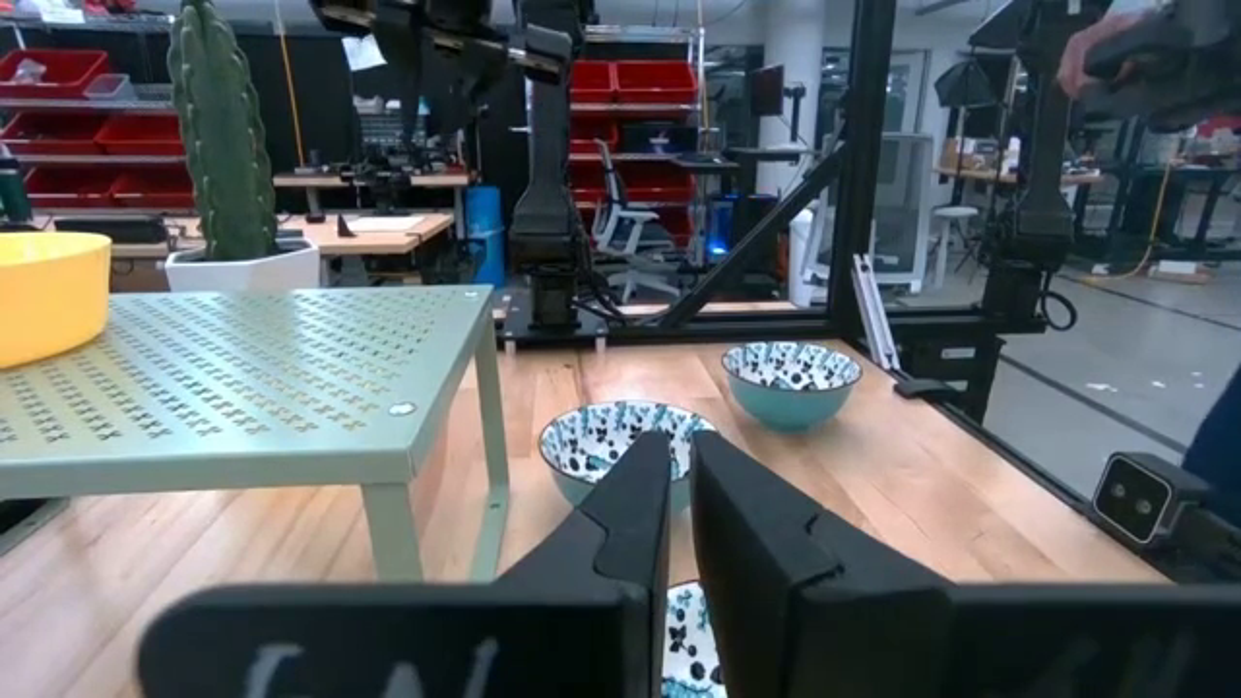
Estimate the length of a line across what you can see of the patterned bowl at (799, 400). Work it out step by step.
Actual size ≈ 9.5 cm
Edges: (731, 386), (852, 386)
Size in the image = 852 - 731 = 121 px
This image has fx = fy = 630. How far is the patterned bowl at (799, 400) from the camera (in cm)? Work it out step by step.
Distance from the camera = focal length · actual size / size in the image = 630 · 9.5 / 121 = 49.5 cm
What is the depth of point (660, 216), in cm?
405.4
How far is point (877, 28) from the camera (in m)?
0.708
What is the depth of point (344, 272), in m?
1.998
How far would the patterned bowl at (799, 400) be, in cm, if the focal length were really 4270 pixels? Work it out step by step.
Distance from the camera = focal length · actual size / size in the image = 4270 · 9.5 / 121 = 335.2 cm
